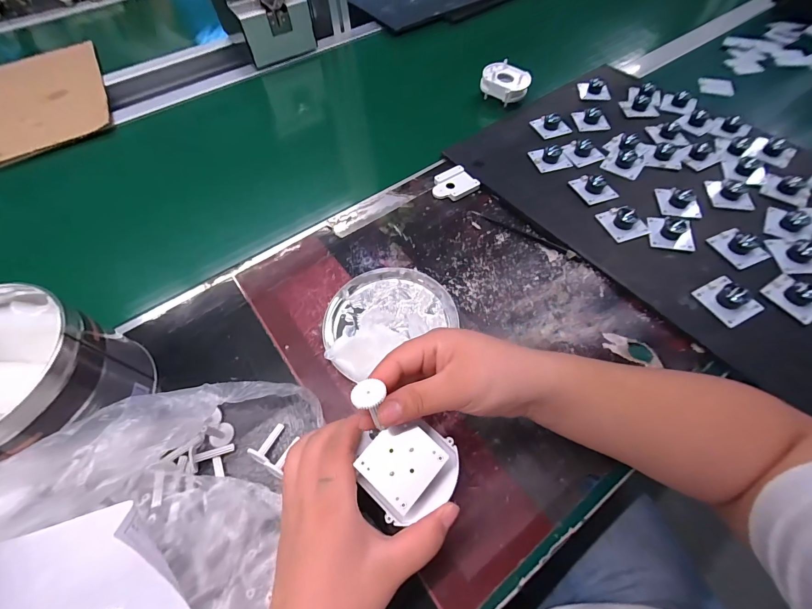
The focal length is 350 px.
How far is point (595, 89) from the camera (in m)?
0.53
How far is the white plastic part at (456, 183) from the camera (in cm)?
44.6
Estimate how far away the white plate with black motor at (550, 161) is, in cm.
45.5
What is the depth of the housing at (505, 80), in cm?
53.7
